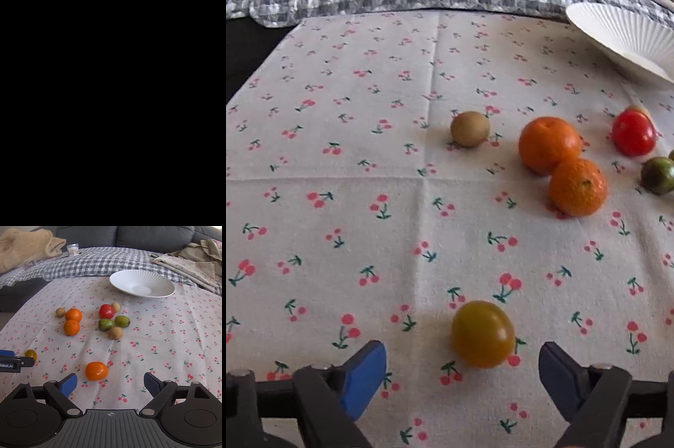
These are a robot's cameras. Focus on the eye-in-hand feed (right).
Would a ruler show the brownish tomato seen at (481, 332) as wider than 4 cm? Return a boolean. False
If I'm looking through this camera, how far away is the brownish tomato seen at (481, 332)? 0.165 m.
